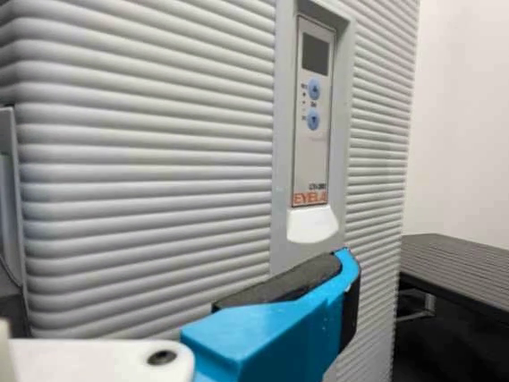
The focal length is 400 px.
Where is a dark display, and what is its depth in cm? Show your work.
Location: (315, 48)
Opposite edges: (315, 71), (316, 37)
Size in the image = √((316 − 315)² + (71 − 37)²) = 34 px
Physical size ≈ 2.1 cm
Distance = focal length × physical size ÷ size in the image = 400 × 2.1 ÷ 34 = 24.7 cm
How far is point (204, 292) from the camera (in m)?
0.210
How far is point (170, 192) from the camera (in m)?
0.188
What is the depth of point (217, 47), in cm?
19.9
